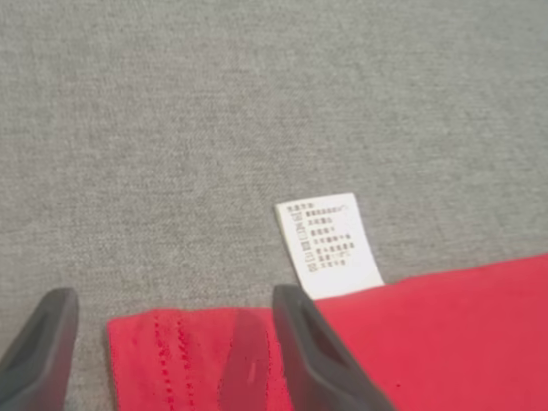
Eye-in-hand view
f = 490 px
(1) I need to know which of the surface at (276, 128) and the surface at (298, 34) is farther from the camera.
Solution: the surface at (298, 34)
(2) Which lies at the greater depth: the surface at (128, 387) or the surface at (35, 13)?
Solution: the surface at (35, 13)
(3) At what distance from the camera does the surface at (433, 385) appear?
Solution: ~14.1 cm
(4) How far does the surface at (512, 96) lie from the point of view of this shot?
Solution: ~23.6 cm
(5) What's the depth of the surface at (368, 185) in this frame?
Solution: ~17.7 cm
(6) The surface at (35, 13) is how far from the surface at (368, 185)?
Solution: ~12.6 cm
